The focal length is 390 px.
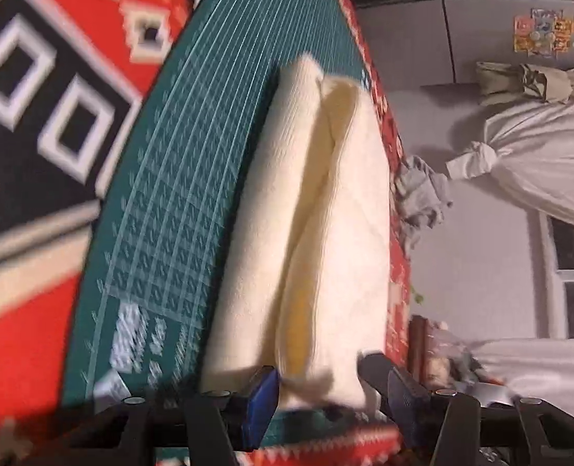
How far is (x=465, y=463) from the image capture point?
0.058 metres

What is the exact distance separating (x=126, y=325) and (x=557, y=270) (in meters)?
1.620

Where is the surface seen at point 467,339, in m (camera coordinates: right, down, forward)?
(0.667, 0.383, 1.279)

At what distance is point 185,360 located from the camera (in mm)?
154

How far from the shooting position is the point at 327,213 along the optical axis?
195 millimetres

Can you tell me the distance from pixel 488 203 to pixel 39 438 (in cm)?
165.4

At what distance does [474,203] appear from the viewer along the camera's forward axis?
148.1 centimetres

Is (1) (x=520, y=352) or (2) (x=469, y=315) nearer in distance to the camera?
(1) (x=520, y=352)

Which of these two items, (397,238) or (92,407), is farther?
(397,238)

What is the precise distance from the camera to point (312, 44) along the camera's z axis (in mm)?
315

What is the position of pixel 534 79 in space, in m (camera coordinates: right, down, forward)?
(1.007, -0.698, 1.305)

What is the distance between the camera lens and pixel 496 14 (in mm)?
1261

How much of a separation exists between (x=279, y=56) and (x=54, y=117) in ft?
0.607

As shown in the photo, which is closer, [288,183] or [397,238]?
[288,183]

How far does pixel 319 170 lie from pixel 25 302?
15.9 centimetres

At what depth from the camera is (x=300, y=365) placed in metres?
0.165

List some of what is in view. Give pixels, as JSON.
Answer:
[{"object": "patterned blanket", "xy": [26, 97]}]

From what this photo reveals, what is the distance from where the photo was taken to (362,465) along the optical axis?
379 mm
